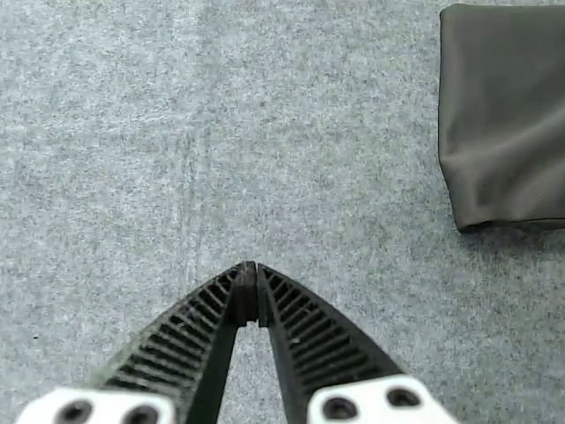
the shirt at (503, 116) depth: 256 millimetres
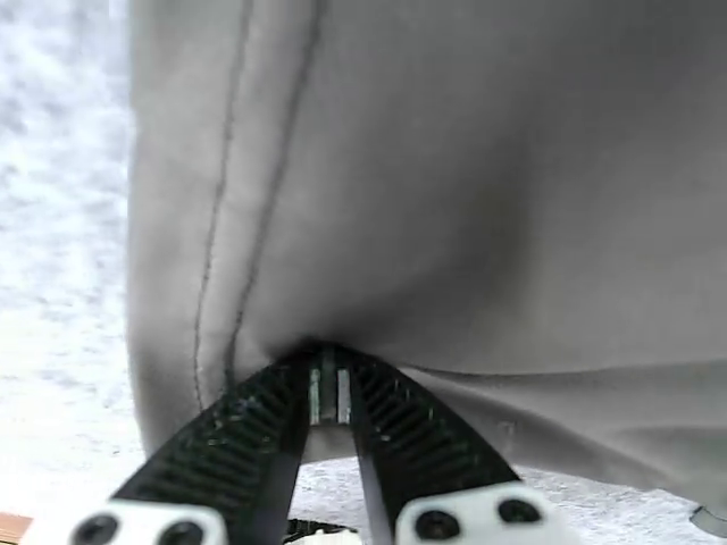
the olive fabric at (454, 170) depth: 71 millimetres
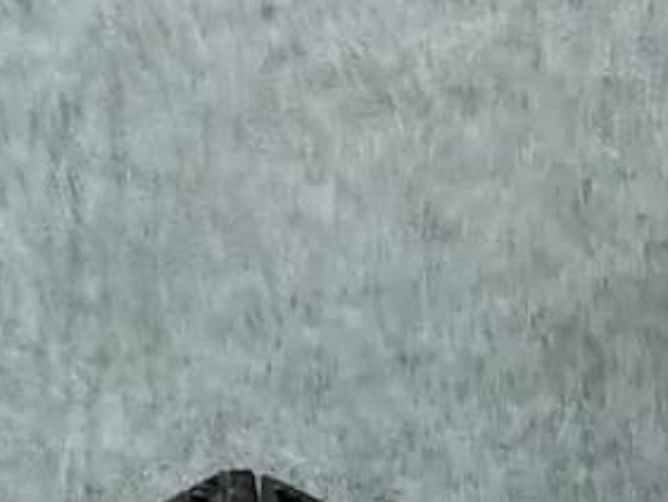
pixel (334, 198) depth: 270 millimetres
